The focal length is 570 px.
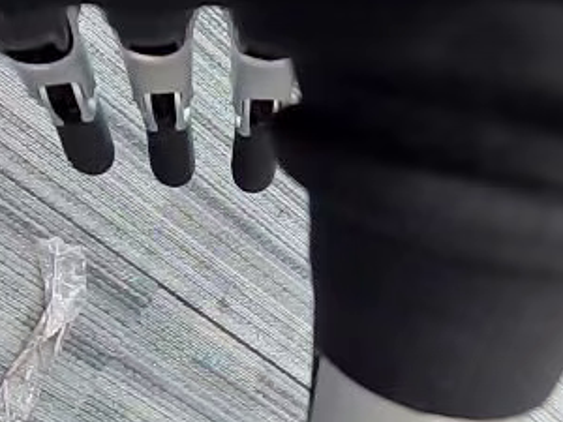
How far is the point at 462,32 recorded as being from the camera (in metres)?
0.045

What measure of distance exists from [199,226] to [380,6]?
1.838ft

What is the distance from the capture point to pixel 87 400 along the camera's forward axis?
52.2 centimetres

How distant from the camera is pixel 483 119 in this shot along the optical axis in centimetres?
4.7

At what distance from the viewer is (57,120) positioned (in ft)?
0.524

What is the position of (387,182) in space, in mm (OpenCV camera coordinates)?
(9, -2, 50)

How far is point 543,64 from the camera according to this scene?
44 mm

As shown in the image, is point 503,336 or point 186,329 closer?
point 503,336

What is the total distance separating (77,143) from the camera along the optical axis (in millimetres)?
172

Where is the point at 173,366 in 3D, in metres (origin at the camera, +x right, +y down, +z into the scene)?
(-0.113, 0.161, 0.563)

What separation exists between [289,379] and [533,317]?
588 mm

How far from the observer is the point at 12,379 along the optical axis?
496 millimetres

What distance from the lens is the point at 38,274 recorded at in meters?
0.521

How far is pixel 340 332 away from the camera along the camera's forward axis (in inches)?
2.51

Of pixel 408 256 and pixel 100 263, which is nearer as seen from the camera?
pixel 408 256

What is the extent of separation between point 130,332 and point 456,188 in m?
0.543

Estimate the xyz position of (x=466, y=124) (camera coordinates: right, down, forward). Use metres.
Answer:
(0.014, -0.007, 0.048)

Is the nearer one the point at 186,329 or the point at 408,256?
the point at 408,256

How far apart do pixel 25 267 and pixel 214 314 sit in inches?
7.73

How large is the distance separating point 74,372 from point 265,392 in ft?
0.680

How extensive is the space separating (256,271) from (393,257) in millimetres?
566
